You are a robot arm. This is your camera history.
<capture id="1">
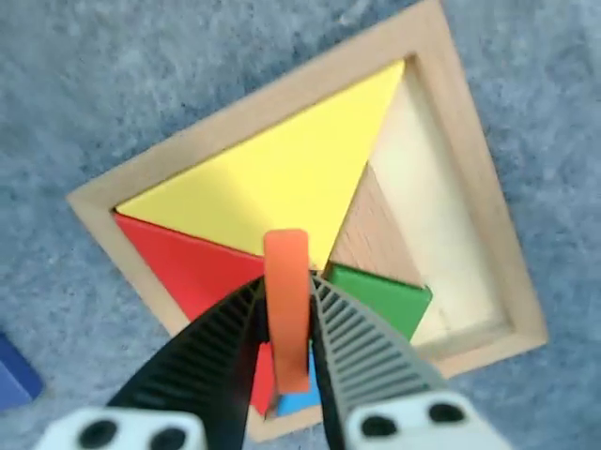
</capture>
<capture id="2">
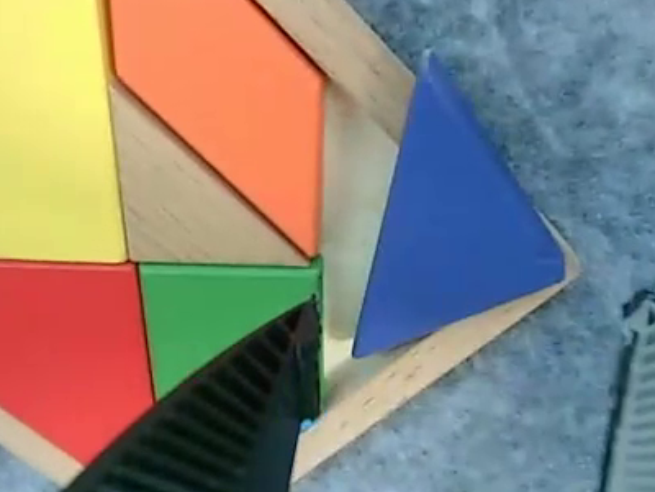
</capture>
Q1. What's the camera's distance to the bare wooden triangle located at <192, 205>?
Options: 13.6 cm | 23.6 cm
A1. 13.6 cm

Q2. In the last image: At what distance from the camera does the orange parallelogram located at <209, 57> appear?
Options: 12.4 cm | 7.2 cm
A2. 12.4 cm

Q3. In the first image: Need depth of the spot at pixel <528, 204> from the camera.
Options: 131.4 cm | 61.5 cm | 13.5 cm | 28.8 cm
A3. 13.5 cm

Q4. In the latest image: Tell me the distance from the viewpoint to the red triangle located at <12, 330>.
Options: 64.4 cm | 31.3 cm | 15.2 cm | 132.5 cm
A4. 15.2 cm

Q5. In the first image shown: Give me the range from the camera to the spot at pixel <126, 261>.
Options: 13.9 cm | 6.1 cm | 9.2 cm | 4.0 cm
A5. 13.9 cm

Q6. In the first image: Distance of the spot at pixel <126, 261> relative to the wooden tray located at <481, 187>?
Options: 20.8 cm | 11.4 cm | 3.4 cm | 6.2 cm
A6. 11.4 cm

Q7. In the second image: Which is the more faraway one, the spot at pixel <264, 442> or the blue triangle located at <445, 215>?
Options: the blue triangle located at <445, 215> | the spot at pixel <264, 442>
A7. the blue triangle located at <445, 215>

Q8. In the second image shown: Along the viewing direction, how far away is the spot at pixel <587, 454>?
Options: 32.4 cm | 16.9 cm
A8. 16.9 cm

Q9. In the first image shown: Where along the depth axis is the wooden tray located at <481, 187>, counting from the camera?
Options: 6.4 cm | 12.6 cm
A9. 12.6 cm

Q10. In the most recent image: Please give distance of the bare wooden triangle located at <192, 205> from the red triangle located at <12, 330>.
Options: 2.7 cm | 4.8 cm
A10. 4.8 cm

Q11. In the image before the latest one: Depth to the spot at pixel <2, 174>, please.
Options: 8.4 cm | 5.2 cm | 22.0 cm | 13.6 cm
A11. 13.6 cm

